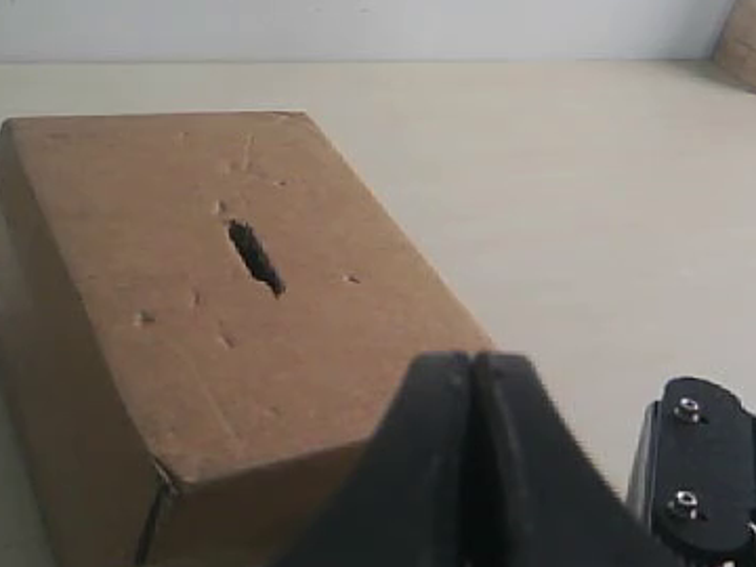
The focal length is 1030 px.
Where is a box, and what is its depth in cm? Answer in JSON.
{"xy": [211, 309], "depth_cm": 34.6}
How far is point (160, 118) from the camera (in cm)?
44.2
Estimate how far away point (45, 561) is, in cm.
36.9
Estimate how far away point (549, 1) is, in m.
0.89
